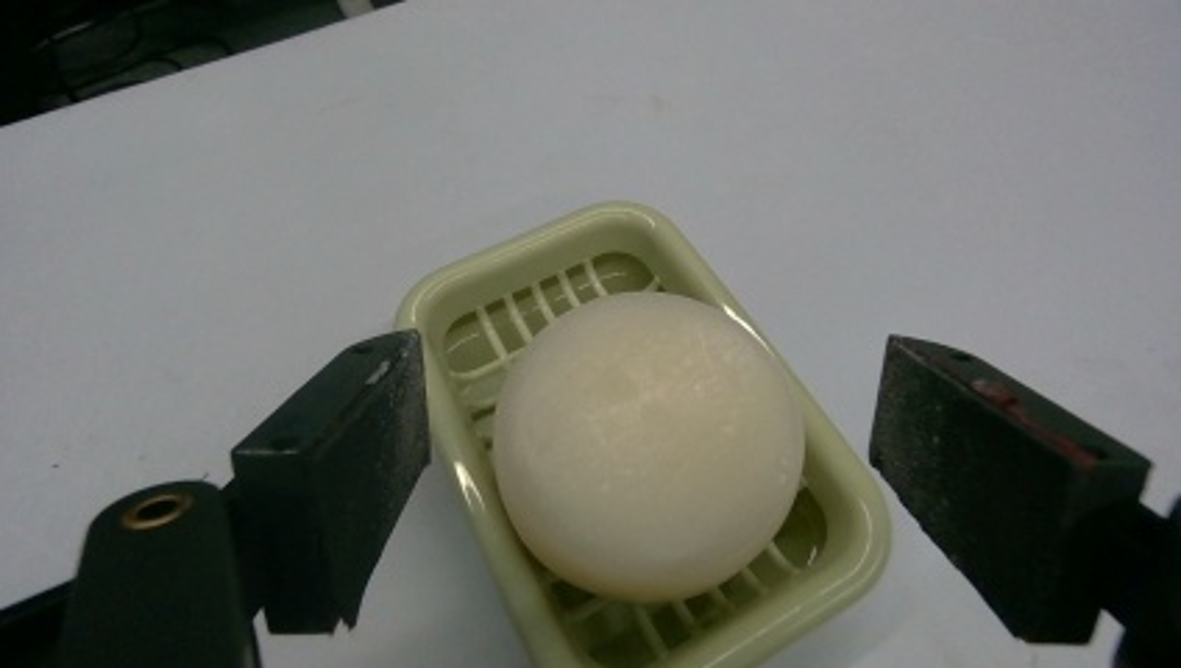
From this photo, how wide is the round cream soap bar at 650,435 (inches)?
2.5

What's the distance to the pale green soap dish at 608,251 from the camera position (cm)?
18.0

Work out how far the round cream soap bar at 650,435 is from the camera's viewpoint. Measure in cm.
12.0

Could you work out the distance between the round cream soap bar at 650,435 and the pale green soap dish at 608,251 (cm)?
7.5

